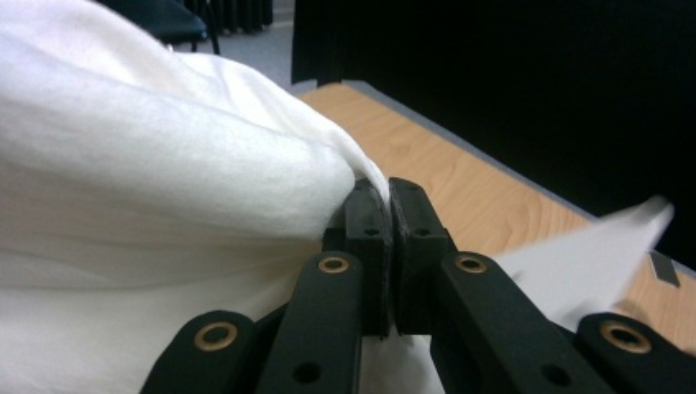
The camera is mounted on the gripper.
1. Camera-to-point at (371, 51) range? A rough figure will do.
Close to 1513 mm.
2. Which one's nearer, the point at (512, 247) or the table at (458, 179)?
The point at (512, 247) sits closer.
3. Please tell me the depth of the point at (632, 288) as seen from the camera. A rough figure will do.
That's 353 mm.
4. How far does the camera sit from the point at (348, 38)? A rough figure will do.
Somewhere near 1485 mm.
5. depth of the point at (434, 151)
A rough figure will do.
Close to 488 mm.
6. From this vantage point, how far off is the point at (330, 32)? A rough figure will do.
Approximately 1367 mm.
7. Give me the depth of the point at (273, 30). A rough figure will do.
About 2412 mm.
